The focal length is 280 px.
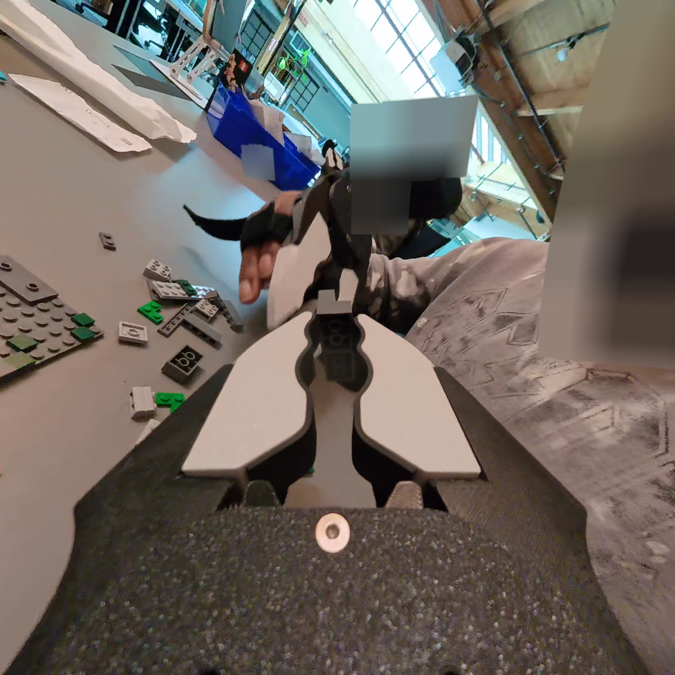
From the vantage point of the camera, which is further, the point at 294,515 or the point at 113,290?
the point at 113,290

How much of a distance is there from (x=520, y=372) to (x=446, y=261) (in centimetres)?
21.7

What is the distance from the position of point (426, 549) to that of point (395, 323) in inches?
17.22

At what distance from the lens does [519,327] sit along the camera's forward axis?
0.929ft

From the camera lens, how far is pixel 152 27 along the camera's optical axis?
3199 mm

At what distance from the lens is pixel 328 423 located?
0.278 meters

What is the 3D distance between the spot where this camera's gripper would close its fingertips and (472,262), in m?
0.315

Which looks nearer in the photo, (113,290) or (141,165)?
(113,290)

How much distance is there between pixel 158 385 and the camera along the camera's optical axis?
0.183m

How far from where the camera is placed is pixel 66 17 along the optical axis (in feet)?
1.829

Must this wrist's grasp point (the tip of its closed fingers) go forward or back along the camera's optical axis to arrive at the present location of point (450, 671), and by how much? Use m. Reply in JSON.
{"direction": "back", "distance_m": 0.107}

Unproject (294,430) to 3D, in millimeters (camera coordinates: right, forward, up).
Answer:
(-11, 71, -23)

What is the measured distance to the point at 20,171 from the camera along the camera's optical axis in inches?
8.56

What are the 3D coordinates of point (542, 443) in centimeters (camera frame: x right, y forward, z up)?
(15.8, 21.9, -8.2)

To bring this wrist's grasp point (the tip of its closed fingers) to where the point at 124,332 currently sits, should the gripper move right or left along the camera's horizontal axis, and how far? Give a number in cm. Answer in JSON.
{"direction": "left", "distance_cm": 14.0}

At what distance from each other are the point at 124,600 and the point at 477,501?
0.062 meters

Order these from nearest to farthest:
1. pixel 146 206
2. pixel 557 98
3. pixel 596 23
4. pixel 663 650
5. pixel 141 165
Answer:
pixel 663 650 < pixel 146 206 < pixel 141 165 < pixel 596 23 < pixel 557 98

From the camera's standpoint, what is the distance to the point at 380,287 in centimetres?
44.7

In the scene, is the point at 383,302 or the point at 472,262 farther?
the point at 383,302

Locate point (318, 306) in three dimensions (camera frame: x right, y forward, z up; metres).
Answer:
(-0.009, 0.133, 0.014)

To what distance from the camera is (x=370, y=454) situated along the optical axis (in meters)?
0.069

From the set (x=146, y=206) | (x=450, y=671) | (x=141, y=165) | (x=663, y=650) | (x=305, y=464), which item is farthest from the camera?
(x=141, y=165)

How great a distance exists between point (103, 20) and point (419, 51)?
429.7 centimetres

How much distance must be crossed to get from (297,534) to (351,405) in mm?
285

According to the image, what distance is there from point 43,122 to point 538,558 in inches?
18.23

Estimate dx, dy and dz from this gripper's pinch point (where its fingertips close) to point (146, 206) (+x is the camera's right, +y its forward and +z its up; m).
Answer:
(-0.203, 0.160, 0.131)

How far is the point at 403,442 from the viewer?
0.228 feet
